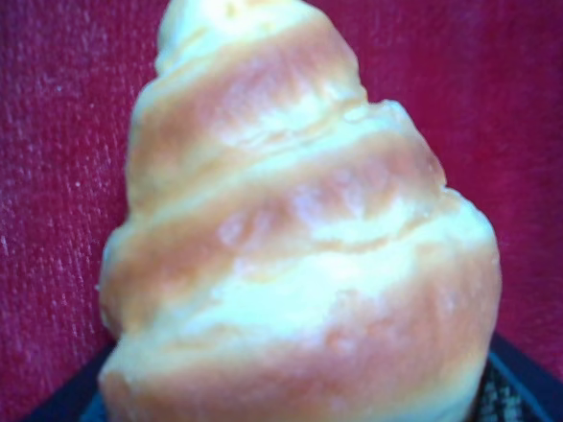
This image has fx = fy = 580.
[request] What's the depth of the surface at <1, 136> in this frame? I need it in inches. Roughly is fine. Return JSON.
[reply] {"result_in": 6}
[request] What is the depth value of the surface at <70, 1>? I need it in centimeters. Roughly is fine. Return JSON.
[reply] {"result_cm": 16}
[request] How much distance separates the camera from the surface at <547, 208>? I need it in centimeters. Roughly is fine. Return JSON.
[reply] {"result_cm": 21}
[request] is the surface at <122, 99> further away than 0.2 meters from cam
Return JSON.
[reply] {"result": false}
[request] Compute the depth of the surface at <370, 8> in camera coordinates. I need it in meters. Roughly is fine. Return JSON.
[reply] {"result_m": 0.19}
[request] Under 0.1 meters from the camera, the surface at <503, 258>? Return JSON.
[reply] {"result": false}
